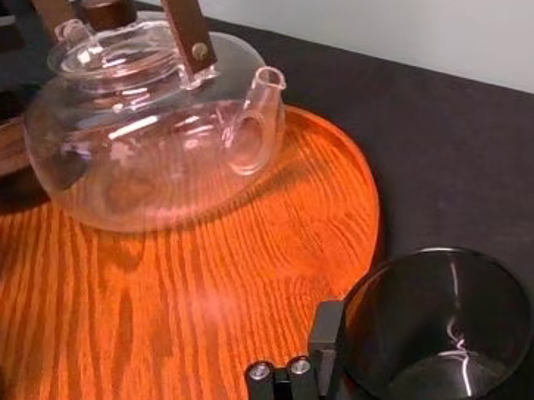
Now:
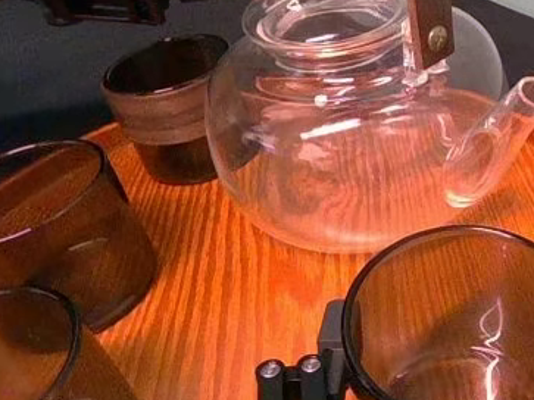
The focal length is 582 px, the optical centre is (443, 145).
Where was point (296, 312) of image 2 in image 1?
[122, 276]
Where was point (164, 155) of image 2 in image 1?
out of view
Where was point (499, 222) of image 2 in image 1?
[283, 187]
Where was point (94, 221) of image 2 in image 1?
out of view
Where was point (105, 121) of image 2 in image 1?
out of view
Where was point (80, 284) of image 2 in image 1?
out of view
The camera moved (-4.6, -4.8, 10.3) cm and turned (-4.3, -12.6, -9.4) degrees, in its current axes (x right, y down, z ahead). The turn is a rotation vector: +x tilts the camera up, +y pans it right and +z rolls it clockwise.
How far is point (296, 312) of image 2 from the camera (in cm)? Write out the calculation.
Match in image 1: (122, 276)
Lens distortion: small
Corrected for the turn = (122, 276) rotated by (4.3, 12.6, 9.4) degrees = (263, 182)
Disparity in y = 182 - 312 = -130 px
Pixels from centre = 182 - 145 = 37 px
Depth = (focal length · move down - pixels from centre · move ahead) / disparity = (582 · (-4.8) - 37 · 10.3) / (-130) = (-2793.6 - 381.1) / (-130) = -3174.7 / (-130) = 24.4 cm
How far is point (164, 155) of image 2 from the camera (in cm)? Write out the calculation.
Match in image 1: out of view, so can't triangulate
Estimated depth ≈ 31.1 cm
